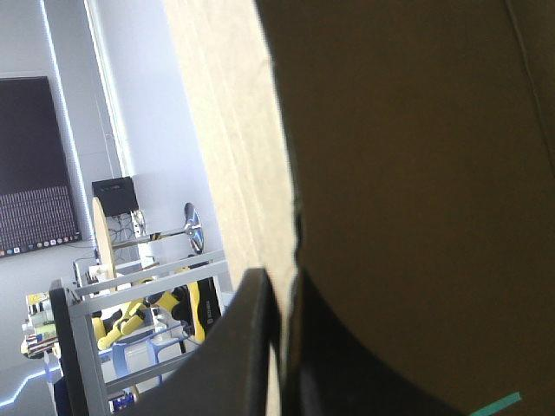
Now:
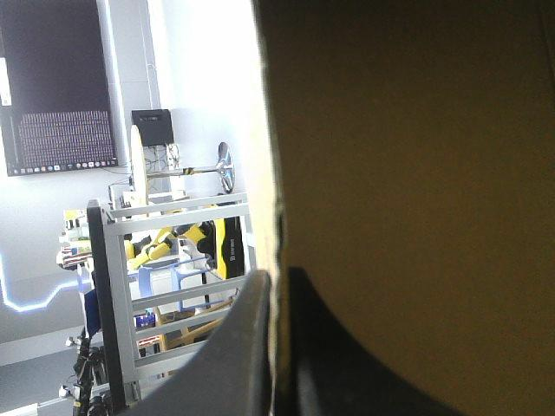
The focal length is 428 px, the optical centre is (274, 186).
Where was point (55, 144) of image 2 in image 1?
[13, 226]
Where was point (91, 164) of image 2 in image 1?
[53, 241]
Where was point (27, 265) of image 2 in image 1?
out of view
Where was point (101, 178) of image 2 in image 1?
[64, 255]
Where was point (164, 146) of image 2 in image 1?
[128, 213]
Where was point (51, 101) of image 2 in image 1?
[7, 182]
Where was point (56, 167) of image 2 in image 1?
[16, 250]
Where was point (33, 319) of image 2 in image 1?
out of view
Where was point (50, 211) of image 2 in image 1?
[12, 296]
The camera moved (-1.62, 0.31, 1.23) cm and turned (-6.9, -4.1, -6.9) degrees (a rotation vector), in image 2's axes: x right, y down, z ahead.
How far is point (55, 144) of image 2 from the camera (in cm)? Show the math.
Match in image 1: (13, 226)
Lens distortion: small
Corrected for the turn = (13, 226) rotated by (6.9, 4.1, 6.9) degrees = (53, 145)
Parallax in x = 53 - 55 = -2 px, too small to triangulate
Depth ≈ 433.1 cm
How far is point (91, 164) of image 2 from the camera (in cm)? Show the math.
Match in image 1: (53, 241)
Lens distortion: small
Corrected for the turn = (53, 241) rotated by (6.9, 4.1, 6.9) degrees = (90, 164)
Parallax in x = 90 - 91 = -1 px, too small to triangulate
Depth ≈ 445.5 cm
